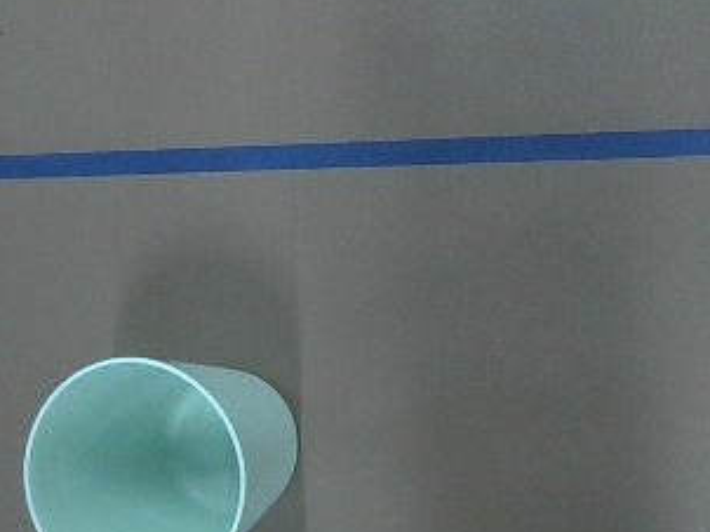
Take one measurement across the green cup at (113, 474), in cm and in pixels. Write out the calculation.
Physical size: about 8.6 cm
Edge pixels: (23, 464), (278, 495)
Size in the image = sqrt((278 - 23)^2 + (495 - 464)^2) = 257 px
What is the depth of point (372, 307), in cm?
42.3
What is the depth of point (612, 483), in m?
0.40
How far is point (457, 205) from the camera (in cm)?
41.8
